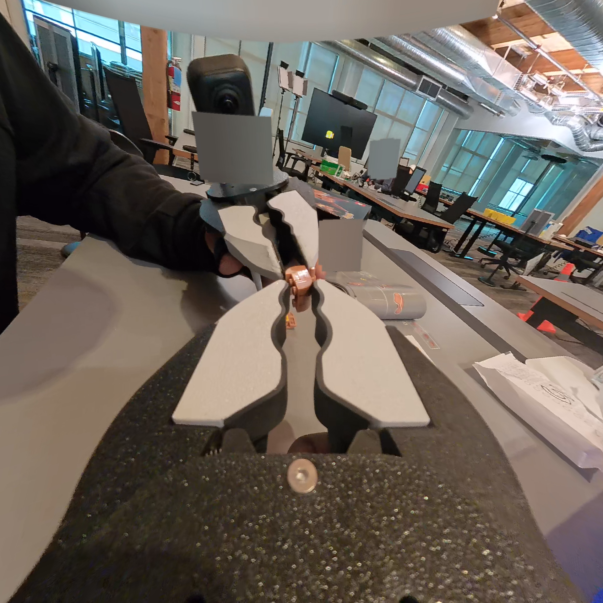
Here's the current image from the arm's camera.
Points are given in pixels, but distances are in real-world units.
how far away is the spot at 130,87 from the spot at 442,547
Tell me briefly. ~8.5ft
Quick check: how far is the spot at 602,248 from the spot at 597,75? Tell me briefly. Close to 8.6ft.
Estimate how far from the lens the spot at 602,248 is. Answer in a sentence. I'd estimate 13.7ft.
Please report the distance between the lens and the spot at 521,0. Tell me briefly. Estimated at 10.7ft.
Hey, which is nearer the camera, the spot at 0,478 or the spot at 597,75? Answer in a sentence. Pretty sure it's the spot at 0,478.
If I'm looking through this camera, how far away is the spot at 376,362? Answer in a sentence. The spot at 376,362 sits about 0.3ft away.
Who's closer to the camera, the spot at 130,87 or the spot at 442,547? Answer in a sentence. The nearer one is the spot at 442,547.
Between the spot at 521,0 and the spot at 376,362, how far is it? Tell me briefly. roughly 18.9ft
